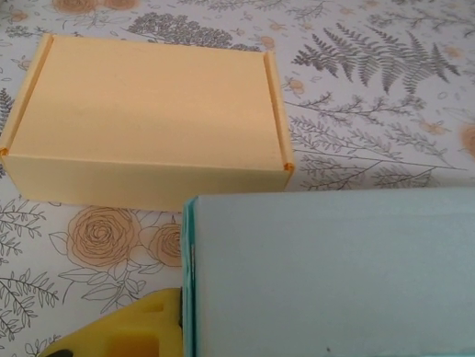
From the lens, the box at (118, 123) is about 0.19 meters away.
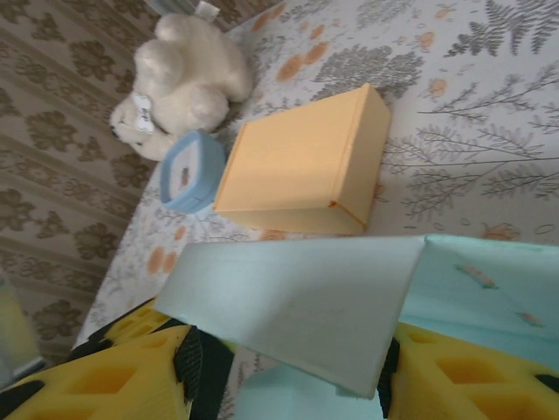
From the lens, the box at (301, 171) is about 0.27 meters away.
